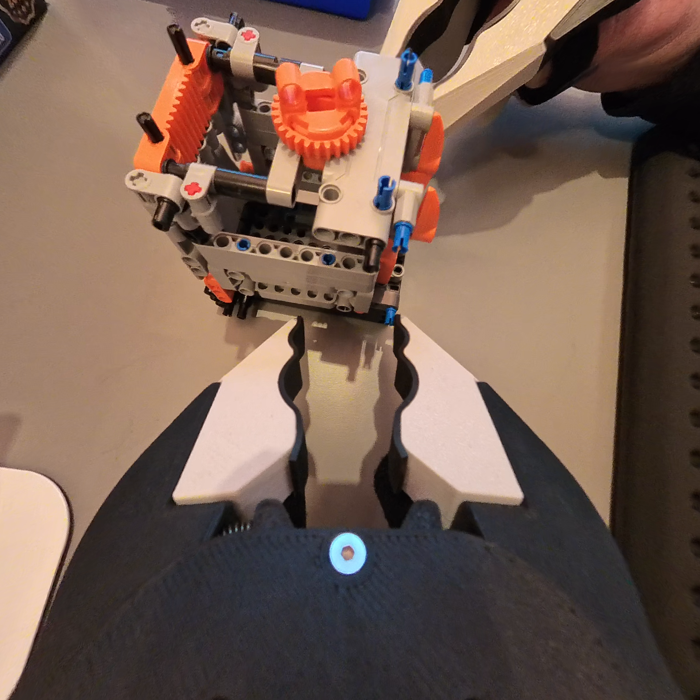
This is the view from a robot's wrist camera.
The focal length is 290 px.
| sensor-to-spot at pixel 432,653 distance | 3.9 centimetres. |
| additional distance the spot at pixel 650,203 beyond the spot at pixel 42,522 | 5.9 centimetres. |
| the spot at pixel 369,503 camera range | 15.9 centimetres. |
| the spot at pixel 490,280 depth (from camera) | 19.6 centimetres. |
| the spot at pixel 42,522 to the spot at pixel 369,503 straight line | 16.2 centimetres. |
| the spot at pixel 478,407 distance to camera | 8.3 centimetres. |
| depth reading for the spot at pixel 205,190 | 8.7 centimetres. |
